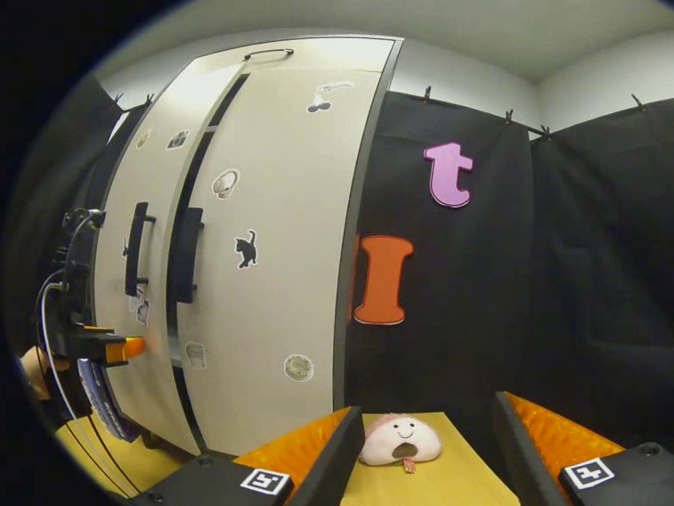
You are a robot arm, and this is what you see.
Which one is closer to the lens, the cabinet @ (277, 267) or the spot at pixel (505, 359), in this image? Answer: cabinet @ (277, 267)
